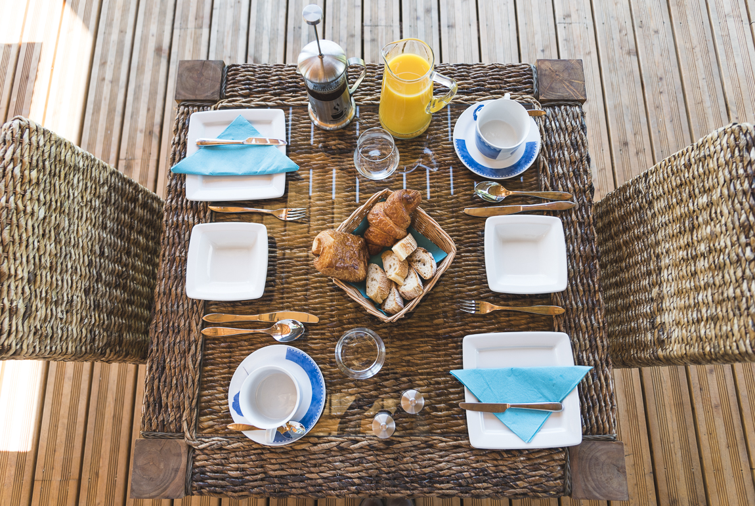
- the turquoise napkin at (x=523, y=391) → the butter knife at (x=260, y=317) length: 474 mm
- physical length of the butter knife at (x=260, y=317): 210 mm
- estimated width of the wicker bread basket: 196 mm
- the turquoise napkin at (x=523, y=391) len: 221 mm
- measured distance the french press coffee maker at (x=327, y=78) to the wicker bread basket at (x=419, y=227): 295 mm
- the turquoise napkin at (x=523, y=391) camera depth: 854 mm
